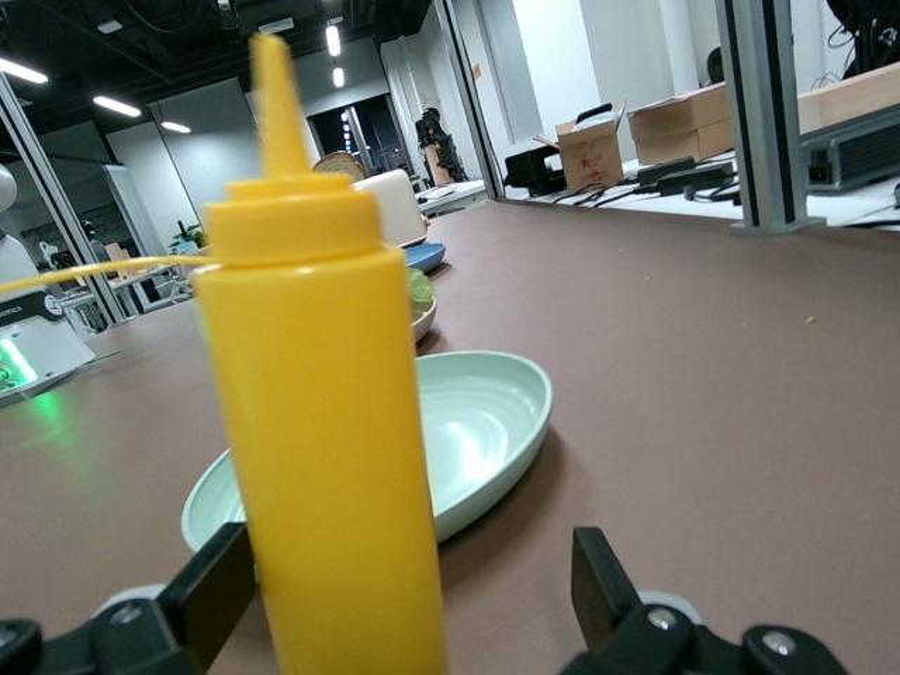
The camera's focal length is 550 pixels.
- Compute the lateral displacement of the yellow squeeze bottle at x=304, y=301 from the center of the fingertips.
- 0.015 m to the left, approximately.
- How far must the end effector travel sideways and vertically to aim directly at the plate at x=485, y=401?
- 0.032 m to the right and 0.003 m up, then it's aligned.
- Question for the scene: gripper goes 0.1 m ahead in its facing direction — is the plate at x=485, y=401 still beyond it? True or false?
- True.
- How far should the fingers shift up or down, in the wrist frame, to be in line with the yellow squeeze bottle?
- Target offset 0.074 m up.
